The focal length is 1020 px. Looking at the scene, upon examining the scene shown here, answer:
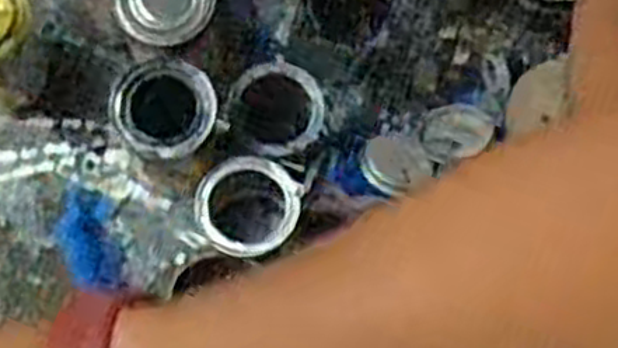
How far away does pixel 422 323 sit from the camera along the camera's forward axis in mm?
305

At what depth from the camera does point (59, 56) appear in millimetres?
863

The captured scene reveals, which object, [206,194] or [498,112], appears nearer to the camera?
[206,194]

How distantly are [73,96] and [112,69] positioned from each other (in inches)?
1.60

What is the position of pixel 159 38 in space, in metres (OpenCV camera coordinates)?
(-0.111, -0.100, 0.753)

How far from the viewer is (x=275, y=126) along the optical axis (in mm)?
846

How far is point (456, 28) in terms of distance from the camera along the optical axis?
90.0 cm

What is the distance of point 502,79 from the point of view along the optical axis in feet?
2.93

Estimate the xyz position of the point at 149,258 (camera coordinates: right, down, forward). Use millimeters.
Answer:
(-133, 71, 843)

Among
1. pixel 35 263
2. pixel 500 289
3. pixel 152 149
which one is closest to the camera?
pixel 500 289

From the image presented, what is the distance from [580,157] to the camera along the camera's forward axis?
1.035 ft

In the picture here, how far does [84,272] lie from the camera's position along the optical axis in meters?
0.84

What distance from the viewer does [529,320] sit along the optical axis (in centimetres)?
30.2

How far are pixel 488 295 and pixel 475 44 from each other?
61.9cm

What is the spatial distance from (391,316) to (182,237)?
55.6cm

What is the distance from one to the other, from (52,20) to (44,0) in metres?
0.02

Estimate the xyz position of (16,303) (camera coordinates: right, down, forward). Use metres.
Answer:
(-0.241, 0.107, 0.825)

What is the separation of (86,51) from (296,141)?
7.97 inches

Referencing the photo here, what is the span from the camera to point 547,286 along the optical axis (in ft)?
0.99

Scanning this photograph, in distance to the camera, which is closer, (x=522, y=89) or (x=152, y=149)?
(x=152, y=149)

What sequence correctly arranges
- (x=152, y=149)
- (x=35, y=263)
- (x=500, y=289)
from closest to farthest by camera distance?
(x=500, y=289)
(x=152, y=149)
(x=35, y=263)

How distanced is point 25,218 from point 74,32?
16.3cm
